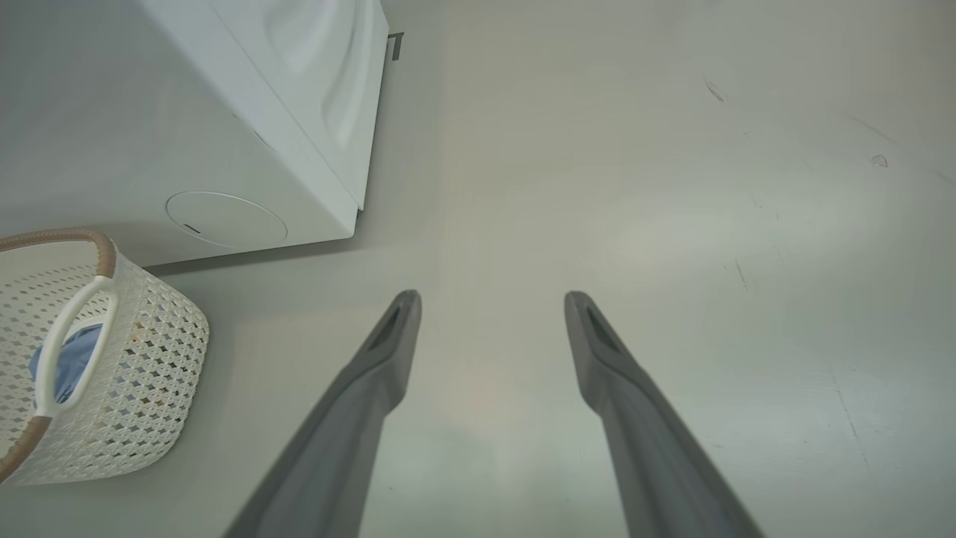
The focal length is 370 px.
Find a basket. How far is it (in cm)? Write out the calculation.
Pixel: (137, 389)
Edges: (104, 235), (104, 477)
Size in pixels = 477 − 235 = 242 px
True size ≈ 22.7 cm
Distance = focal length × true size / size in pixels = 370 × 22.7 / 242 = 34.7 cm
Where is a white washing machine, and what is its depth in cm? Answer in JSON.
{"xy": [187, 105], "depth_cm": 26.7}
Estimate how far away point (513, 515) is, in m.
0.308
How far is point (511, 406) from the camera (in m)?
0.349
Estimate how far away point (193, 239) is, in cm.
42.6
